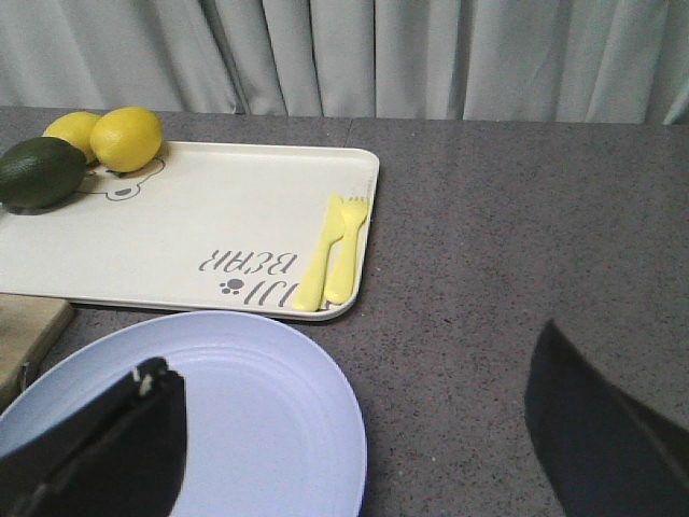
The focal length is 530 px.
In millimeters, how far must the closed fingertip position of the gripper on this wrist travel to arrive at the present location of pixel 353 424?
209

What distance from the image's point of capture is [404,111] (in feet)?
2.25

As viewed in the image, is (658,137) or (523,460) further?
(658,137)

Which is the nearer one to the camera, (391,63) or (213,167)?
(213,167)

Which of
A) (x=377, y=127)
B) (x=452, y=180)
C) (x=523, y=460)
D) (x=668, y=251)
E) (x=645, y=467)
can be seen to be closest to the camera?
(x=645, y=467)

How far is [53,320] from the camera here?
407 mm

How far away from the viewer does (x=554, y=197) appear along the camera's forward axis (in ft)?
1.76

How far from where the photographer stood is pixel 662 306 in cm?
41.4

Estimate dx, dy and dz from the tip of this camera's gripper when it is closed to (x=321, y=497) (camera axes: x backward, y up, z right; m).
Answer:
(-0.182, -0.108, -0.014)

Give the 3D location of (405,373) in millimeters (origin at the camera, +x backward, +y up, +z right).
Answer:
(-373, -89, 45)

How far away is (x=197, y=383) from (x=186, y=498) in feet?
0.25

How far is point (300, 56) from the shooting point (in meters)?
0.66

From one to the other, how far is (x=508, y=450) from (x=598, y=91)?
0.48 meters

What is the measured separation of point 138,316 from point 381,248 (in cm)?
21.4

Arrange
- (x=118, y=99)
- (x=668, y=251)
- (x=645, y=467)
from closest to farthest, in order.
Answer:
1. (x=645, y=467)
2. (x=668, y=251)
3. (x=118, y=99)

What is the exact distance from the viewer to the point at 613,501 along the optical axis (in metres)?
0.08

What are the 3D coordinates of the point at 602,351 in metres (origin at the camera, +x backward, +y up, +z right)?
(-0.381, -0.075, 0.186)

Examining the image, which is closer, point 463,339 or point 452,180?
point 463,339

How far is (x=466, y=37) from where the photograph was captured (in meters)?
0.62

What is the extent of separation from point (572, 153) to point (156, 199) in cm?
45.9

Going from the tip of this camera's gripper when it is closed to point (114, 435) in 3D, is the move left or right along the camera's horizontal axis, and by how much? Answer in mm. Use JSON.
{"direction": "left", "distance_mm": 40}

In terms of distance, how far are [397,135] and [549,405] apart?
0.58 metres

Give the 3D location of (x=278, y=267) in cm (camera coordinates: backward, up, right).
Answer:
(-46.3, -1.9, -5.5)

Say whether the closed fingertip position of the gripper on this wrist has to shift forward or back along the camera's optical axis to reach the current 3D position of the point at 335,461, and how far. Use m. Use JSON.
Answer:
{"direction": "forward", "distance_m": 0.193}

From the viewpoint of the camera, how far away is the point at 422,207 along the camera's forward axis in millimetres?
531

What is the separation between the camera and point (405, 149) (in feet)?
2.05

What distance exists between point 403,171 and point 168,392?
502 mm
